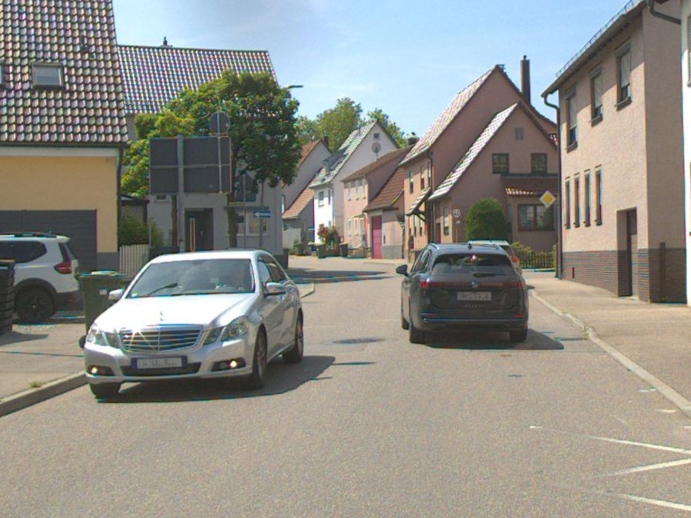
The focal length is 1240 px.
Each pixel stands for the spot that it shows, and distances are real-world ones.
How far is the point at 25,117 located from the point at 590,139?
1576cm

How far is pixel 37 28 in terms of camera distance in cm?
3649

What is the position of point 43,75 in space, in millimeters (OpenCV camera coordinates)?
(-8336, -4872, 35409)

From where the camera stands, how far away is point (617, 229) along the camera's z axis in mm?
32390

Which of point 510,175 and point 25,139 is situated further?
point 510,175

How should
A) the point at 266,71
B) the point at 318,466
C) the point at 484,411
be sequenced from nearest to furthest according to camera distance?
the point at 318,466 < the point at 484,411 < the point at 266,71

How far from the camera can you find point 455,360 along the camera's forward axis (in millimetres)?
16065

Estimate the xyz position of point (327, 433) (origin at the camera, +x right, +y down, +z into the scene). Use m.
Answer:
(-0.14, 1.35, 10.11)

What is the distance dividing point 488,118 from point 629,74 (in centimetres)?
3970

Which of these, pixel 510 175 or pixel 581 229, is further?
pixel 510 175

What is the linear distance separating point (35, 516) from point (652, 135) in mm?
23234

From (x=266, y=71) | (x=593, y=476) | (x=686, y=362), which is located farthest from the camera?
(x=266, y=71)

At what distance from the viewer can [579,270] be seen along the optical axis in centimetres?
3809

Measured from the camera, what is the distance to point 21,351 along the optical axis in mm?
18911

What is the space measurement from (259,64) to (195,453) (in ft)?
167

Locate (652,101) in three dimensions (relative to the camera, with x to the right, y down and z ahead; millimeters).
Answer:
(7191, -3509, 28468)

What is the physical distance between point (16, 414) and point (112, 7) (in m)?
26.9

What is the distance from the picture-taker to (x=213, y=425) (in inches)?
432

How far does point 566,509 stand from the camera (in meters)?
7.03

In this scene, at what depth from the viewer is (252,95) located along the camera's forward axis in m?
51.7

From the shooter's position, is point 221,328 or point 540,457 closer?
point 540,457

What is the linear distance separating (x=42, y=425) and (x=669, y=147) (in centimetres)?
1996

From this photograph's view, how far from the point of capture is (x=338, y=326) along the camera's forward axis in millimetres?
22959
